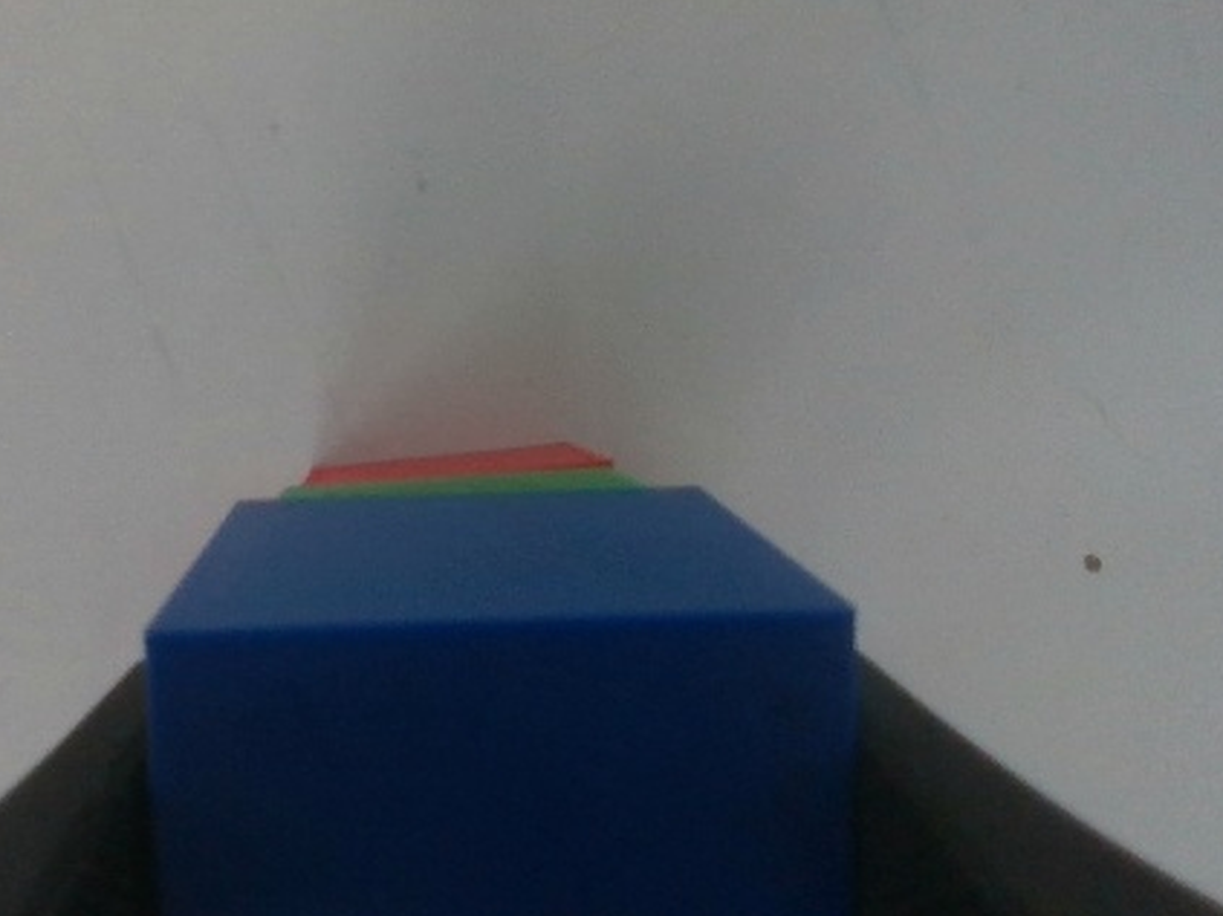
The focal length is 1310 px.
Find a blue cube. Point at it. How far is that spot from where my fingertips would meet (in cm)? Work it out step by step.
Where the fingertips would meet: at (506, 734), depth ≈ 11.9 cm
Blue cube: at (504, 692), depth ≈ 10.7 cm
Ahead = object depth - fingertip depth = 10.7 - 11.9 = -1.2 cm
Right of the fingertips ≈ -0.1 cm
Down from the fingertips ≈ -0.6 cm
Straight-line distance = √(ahead² + right² + down²) = √((-1.2)² + (-0.1)² + (-0.6)²) = 1.3 cm
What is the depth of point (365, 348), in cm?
24.0
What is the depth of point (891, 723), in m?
0.10
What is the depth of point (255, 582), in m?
0.12
